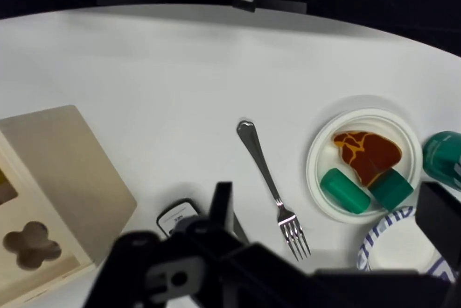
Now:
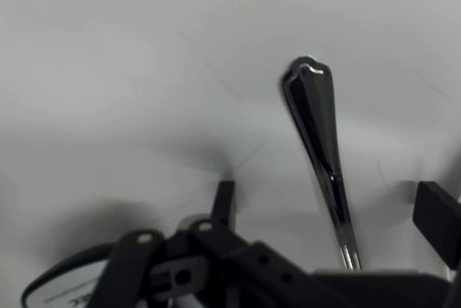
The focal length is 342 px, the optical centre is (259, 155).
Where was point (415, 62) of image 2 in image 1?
[283, 116]
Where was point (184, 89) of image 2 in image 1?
[202, 138]
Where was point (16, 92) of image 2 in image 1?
[145, 149]
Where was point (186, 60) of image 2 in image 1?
[202, 129]
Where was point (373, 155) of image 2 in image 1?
[276, 151]
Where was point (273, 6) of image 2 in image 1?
[229, 106]
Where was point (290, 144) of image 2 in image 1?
[244, 151]
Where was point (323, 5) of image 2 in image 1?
[246, 103]
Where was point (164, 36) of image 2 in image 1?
[193, 122]
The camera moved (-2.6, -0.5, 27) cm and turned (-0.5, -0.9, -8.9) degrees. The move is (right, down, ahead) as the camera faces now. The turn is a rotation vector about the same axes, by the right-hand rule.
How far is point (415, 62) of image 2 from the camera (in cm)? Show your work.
Same point in image 1: (283, 116)
Lens distortion: small
Without the rotation = (283, 116) rotated by (0.5, 0.9, 8.9) degrees = (294, 118)
Parallax in x = 294 − 415 = -121 px
Pixels from centre = 294 − 259 = 35 px
Depth = (focal length × move right − pixels from centre × move ahead) ÷ parallax = (342 × (-2.6) − 35 × 27) ÷ (-121) = (-889.2 − 945) ÷ (-121) = -1834.2 ÷ (-121) = 15.2 cm
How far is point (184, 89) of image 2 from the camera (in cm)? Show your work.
Same point in image 1: (202, 138)
Lens distortion: small
Without the rotation = (202, 138) rotated by (0.5, 0.9, 8.9) degrees = (211, 127)
Parallax in y = 127 − 89 = 38 px
Pixels from centre = 127 − 155 = -28 px
Depth = (focal length × move down − pixels from centre × move ahead) ÷ parallax = (342 × (-0.5) − (-28) × 27) ÷ 38 = (-171 − (-756)) ÷ 38 = 585 ÷ 38 = 15.4 cm
